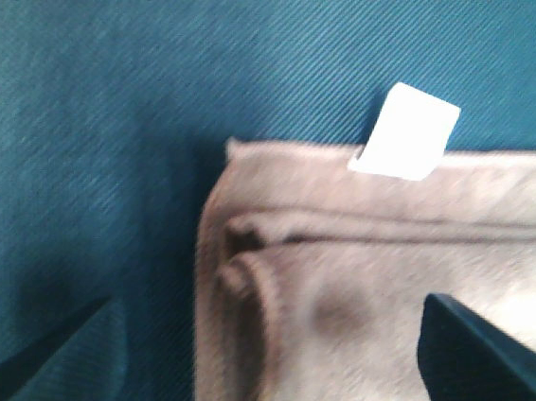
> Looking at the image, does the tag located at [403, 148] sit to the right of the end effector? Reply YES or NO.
YES
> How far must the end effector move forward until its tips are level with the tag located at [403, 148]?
The axial distance from the jaws to the tag located at [403, 148] is 5.7 cm.
